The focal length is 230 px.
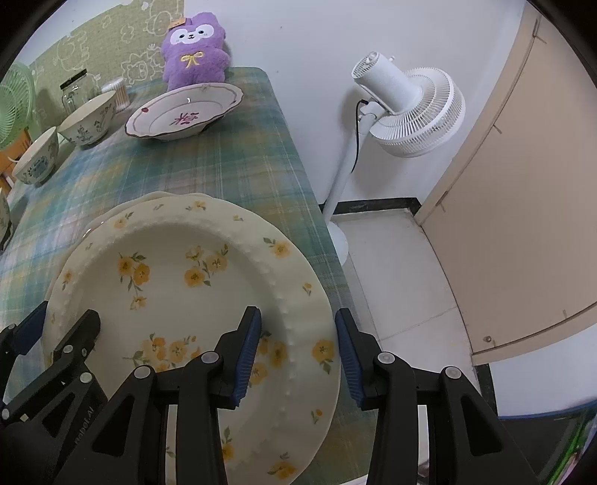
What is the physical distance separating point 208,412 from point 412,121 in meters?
0.565

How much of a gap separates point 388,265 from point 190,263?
3.348ft

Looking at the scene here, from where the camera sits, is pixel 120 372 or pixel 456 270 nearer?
pixel 120 372

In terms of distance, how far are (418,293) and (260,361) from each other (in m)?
1.050

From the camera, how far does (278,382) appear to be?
0.104 m

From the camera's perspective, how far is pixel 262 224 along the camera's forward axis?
0.452 ft

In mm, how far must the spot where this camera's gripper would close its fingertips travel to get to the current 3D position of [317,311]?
19

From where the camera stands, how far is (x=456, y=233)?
91.3 cm

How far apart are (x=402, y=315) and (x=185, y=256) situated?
3.226 feet

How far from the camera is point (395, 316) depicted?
913mm

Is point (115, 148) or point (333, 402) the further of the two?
point (115, 148)

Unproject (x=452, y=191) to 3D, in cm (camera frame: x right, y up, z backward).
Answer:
(73.5, 30.1, -88.2)

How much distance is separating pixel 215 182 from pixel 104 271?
0.134 m

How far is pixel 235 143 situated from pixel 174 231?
16.1cm

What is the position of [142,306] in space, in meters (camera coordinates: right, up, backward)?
(-0.107, -0.035, -0.131)

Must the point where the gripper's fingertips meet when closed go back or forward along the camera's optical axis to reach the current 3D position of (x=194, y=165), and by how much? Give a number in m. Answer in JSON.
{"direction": "forward", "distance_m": 0.091}

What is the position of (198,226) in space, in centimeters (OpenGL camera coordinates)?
(-6.2, 1.8, -13.4)

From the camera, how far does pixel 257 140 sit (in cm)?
24.9

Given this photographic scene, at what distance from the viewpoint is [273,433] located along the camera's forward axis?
8.8cm

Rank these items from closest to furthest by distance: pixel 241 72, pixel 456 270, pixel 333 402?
pixel 333 402
pixel 241 72
pixel 456 270

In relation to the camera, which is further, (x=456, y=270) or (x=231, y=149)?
(x=456, y=270)

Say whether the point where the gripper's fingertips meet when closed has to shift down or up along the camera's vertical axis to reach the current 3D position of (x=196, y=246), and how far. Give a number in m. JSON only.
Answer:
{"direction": "up", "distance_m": 0.043}

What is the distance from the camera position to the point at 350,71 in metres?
0.481

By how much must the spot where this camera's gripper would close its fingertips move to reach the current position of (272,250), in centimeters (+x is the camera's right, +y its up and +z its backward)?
(-1.5, 3.9, 0.0)

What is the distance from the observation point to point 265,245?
0.429 feet

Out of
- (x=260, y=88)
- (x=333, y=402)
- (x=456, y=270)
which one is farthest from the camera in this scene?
(x=456, y=270)

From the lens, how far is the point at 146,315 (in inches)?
5.08
